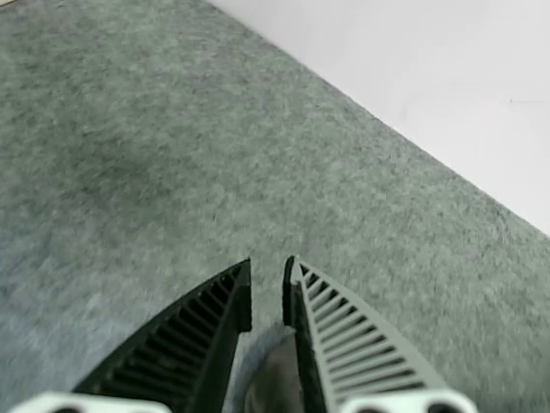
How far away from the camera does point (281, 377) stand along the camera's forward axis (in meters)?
0.22

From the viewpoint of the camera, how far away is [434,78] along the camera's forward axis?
29.2 cm

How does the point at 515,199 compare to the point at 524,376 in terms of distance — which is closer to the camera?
the point at 524,376

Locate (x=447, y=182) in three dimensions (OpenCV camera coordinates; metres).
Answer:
(0.122, -0.017, 0.321)

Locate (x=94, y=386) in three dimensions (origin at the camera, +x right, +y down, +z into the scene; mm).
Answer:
(-32, 32, 80)

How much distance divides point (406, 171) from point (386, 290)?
0.300 feet

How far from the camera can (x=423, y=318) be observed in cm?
26.6

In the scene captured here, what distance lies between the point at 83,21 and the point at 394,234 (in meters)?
0.25

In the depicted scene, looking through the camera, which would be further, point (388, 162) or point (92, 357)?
point (388, 162)

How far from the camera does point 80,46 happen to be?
0.29m

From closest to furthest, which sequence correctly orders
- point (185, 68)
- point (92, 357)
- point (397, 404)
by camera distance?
point (397, 404) → point (92, 357) → point (185, 68)

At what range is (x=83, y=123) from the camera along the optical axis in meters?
0.26

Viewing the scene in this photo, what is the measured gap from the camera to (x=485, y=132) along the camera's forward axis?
11.76 inches

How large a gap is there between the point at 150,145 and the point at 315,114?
117 mm

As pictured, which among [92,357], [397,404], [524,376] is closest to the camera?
[397,404]

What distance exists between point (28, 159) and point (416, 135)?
0.25m

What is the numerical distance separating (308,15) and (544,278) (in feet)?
0.79

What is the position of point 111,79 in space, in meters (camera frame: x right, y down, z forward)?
(-0.103, -0.080, 0.284)

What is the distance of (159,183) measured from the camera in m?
0.26

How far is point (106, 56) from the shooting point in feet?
0.95

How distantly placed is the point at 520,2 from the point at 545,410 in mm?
230

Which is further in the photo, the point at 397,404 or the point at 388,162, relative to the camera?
the point at 388,162

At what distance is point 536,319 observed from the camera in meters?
0.29
